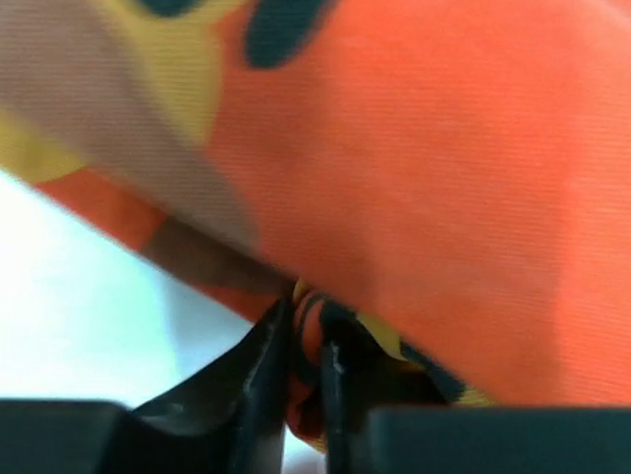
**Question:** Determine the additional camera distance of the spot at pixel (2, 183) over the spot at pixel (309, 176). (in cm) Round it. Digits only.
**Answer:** 2

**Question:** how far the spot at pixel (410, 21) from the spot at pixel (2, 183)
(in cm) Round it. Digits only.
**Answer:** 9

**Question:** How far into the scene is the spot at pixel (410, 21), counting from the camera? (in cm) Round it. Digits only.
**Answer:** 9

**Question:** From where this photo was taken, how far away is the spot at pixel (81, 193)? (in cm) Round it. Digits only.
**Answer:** 12

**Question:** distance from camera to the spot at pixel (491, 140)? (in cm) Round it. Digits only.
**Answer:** 9

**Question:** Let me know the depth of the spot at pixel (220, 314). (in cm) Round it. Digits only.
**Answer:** 14

